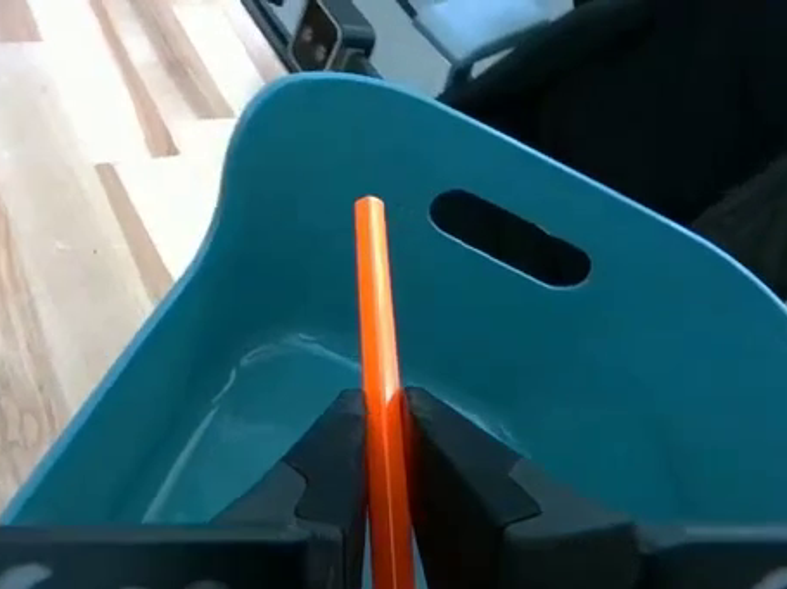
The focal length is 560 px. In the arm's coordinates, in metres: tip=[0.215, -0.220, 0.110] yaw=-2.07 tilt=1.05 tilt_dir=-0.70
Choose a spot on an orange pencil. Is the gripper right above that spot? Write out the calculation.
Orange pencil: at (372, 311)
Going straight down, the gripper lands at: (380, 414)
Offset right in the image ≈ -0.006 m
Offset up in the image ≈ 0.015 m
Image right, in the arm's axes = (cos(yaw), sin(yaw)) = (cos(-2.07), sin(-2.07)) = (-0.479, -0.878)
Image up, in the arm's axes = (-sin(yaw), cos(yaw)) = (0.878, -0.479)
Move = offset right × image right + offset up × image up = -0.006 × (-0.479, -0.878) + 0.015 × (0.878, -0.479) = (0.016, -0.002) m
Target = tip + move = (0.215, -0.220) + (0.016, -0.002) = (0.231, -0.222) m
Length of the move = √(0.016² + (-0.002)²) = 0.016 m
Lined up (within 0.02 m)? 0.016 < 0.02, so yes
